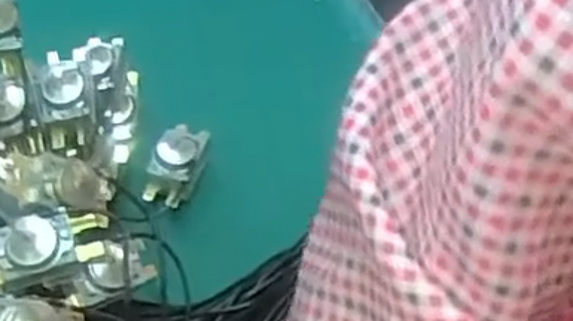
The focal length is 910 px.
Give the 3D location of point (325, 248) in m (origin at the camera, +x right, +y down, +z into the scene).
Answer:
(0.017, 0.038, 0.396)

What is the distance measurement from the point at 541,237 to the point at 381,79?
9.7cm

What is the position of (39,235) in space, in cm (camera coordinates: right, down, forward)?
(-11.6, 3.5, 41.9)

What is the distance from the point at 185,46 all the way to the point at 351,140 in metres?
0.45

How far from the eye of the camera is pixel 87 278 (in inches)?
17.02

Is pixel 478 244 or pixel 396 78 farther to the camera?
pixel 396 78

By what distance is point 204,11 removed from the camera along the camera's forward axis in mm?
759

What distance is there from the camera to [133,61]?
2.607ft

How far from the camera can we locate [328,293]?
0.38m

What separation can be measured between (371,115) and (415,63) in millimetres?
34

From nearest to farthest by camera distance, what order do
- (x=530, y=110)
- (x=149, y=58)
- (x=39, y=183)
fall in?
(x=530, y=110), (x=39, y=183), (x=149, y=58)

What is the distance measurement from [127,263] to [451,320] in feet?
0.61

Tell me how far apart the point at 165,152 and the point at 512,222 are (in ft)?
0.91

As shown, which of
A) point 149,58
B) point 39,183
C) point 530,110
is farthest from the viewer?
point 149,58

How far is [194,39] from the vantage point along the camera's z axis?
77.1cm

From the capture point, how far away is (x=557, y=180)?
0.30 m

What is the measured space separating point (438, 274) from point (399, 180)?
5.5cm

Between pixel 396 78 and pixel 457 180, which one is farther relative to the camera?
pixel 396 78

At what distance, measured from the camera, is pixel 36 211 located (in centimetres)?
42.9

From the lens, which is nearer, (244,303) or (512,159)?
(512,159)

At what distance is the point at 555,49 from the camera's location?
0.27 m

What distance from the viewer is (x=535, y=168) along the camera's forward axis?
0.976 ft

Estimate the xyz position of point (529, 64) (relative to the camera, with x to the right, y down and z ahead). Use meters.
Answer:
(0.069, -0.027, 0.271)
